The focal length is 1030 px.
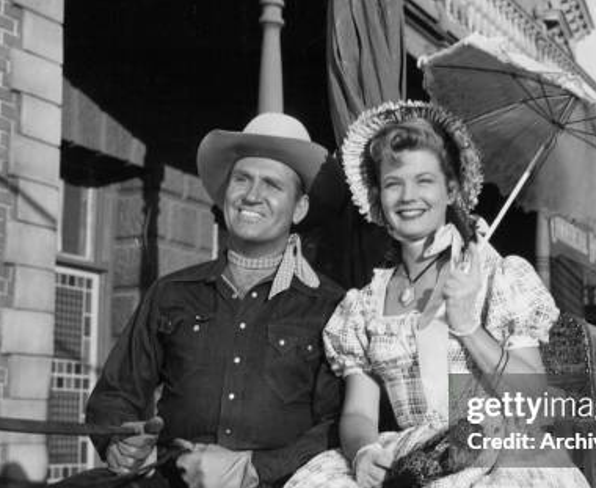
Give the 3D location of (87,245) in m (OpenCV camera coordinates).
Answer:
(-1.20, 0.01, 5.99)

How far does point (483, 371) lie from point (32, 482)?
2.93 meters

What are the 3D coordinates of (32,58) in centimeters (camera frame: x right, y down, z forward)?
(-120, -84, 482)

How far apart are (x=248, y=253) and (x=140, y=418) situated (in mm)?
517

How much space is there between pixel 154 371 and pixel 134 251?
336 centimetres

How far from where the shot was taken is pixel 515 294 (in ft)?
7.67

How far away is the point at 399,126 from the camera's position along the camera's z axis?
256cm

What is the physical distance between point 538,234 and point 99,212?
2.90m

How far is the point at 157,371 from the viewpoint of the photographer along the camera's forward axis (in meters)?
2.74

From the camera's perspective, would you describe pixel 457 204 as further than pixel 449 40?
No

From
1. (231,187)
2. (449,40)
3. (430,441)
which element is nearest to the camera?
(430,441)

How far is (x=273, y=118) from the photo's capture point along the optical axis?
2.87m

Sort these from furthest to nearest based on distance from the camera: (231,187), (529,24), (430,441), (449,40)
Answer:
(529,24)
(449,40)
(231,187)
(430,441)

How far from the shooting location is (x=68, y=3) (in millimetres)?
5738

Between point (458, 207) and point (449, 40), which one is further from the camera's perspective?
point (449, 40)

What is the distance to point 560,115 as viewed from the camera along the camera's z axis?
9.47ft

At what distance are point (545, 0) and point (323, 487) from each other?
11.1m

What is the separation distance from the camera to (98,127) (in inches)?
229

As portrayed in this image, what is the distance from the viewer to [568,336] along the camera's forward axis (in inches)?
99.4

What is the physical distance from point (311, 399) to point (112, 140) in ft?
11.7

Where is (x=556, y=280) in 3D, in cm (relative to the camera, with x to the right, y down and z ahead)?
(220, 31, 869)

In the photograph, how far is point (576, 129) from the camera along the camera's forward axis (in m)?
2.90
